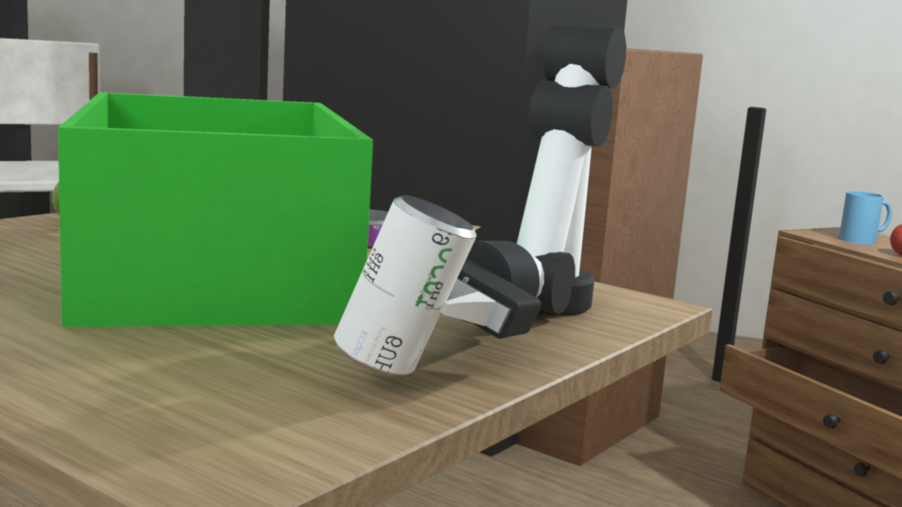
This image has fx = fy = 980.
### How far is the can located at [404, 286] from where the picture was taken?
approx. 699 mm

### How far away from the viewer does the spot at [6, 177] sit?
approx. 2894 mm

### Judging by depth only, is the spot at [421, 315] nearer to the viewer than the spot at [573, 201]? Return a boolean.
true

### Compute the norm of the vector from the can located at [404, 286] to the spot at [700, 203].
approx. 2841 mm

